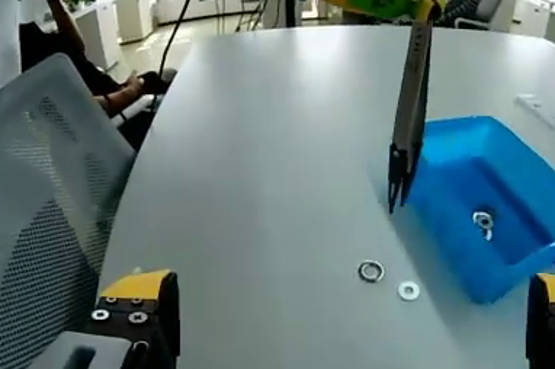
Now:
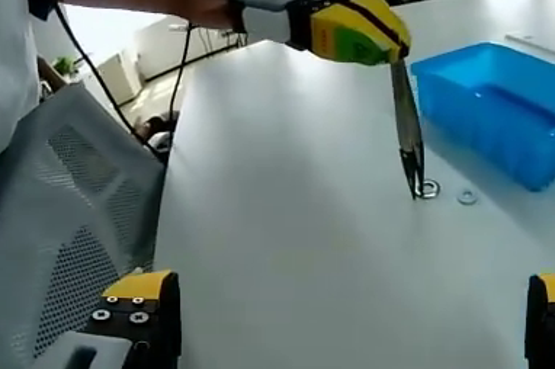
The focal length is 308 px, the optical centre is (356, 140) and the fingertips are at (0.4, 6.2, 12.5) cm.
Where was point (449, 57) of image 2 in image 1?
[441, 126]
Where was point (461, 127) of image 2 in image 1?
[430, 211]
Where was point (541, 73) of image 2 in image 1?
[533, 173]
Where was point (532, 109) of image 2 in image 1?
[512, 203]
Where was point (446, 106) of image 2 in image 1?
[421, 186]
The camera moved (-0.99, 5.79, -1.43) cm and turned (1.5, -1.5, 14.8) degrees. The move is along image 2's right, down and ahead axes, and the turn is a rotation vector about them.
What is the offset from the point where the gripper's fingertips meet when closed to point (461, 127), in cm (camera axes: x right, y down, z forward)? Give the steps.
In image 1: (430, 211)
Lens distortion: small
Corrected for the turn = (430, 211) rotated by (-1.5, 1.5, -14.8) degrees = (456, 197)
Parallax in y = 197 − 127 = 70 px
Pixels from centre = 197 − 140 = 57 px
Depth = (focal length × move down − pixels from centre × move ahead) ÷ parallax = (308 × 5.79 − 57 × (-1.43)) ÷ 70 = (1783.32 − (-81.51)) ÷ 70 = 1864.83 ÷ 70 = 26.6 cm
Right of the camera ≈ 9.5 cm
Down from the camera ≈ -1.2 cm
Offset = (right, down, depth) − fingertips = (9.5, -1.2, 26.6) − (0.4, 6.2, 12.5) = (9.1, -7.4, 14.1) cm
Between the fingers? no
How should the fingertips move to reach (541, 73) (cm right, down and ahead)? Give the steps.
In image 1: (533, 173)
Lens distortion: too large to triangulate
Depth ≈ 26.8 cm
Right of the camera ≈ 18.9 cm
Down from the camera ≈ -6.9 cm
Offset = (right, down, depth) − fingertips = (18.9, -6.9, 26.8) − (0.4, 6.2, 12.5) = (18.5, -13.1, 14.3) cm
Between the fingers? no
